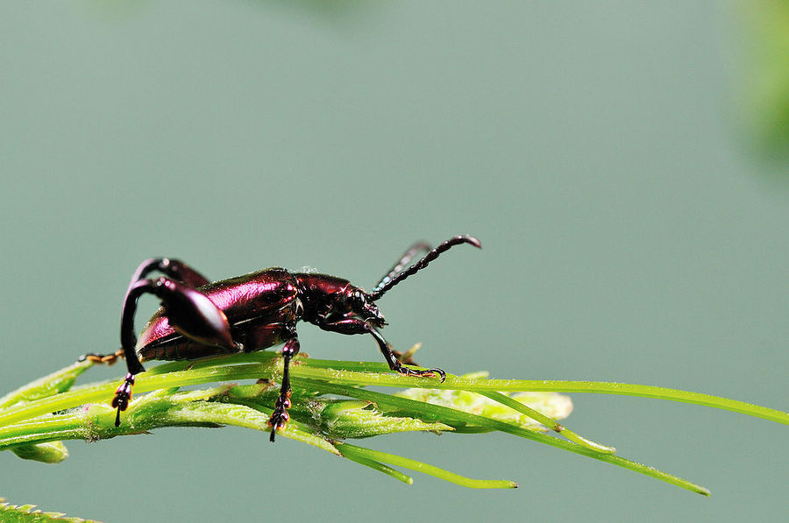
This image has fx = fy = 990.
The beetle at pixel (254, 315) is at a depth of 6.6 cm.
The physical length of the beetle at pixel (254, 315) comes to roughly 2.7 cm.
